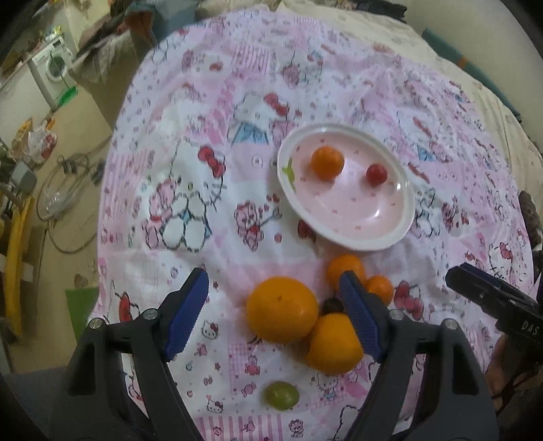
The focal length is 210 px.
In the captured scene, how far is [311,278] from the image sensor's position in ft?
0.696

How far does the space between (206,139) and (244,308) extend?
20.7 centimetres

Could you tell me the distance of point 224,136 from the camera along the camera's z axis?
0.265 meters

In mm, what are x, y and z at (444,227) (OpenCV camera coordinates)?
(283, 17, 260)

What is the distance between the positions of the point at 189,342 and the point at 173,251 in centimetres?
9.1

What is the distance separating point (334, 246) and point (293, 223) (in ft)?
0.179

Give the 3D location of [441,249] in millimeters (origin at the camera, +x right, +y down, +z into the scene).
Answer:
(246, 46, 230)

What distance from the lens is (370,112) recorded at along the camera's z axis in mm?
339

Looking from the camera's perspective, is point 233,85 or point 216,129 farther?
point 233,85

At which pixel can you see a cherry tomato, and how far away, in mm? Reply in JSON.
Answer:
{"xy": [376, 174], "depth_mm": 263}

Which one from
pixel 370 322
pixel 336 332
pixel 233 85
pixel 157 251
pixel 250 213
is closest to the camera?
pixel 370 322

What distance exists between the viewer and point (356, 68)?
374 mm

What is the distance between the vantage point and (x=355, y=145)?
294 millimetres

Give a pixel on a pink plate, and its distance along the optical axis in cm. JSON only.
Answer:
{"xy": [390, 217], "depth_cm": 25.0}

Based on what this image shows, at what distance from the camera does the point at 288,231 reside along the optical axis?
225 mm

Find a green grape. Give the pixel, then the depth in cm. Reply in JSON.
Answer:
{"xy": [282, 395], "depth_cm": 13.9}

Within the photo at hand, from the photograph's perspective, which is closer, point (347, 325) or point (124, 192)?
point (347, 325)

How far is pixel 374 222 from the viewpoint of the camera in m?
0.250

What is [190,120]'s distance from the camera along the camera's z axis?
25.0cm

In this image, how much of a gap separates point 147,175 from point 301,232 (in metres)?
0.208
